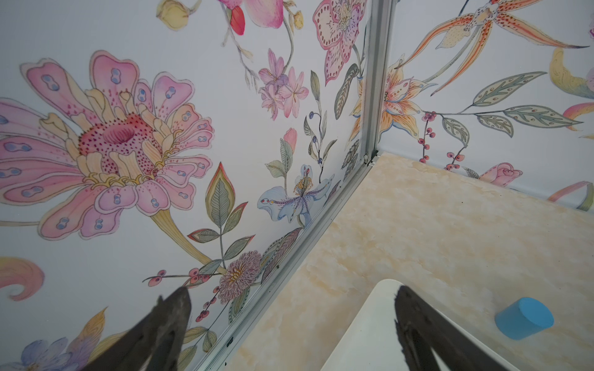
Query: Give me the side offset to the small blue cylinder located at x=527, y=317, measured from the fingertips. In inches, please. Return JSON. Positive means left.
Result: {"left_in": -10.4}
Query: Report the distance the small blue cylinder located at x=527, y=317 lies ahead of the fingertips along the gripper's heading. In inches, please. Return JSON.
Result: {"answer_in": 3.2}
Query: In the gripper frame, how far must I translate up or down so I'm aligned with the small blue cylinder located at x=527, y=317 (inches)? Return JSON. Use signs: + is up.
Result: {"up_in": -5.8}
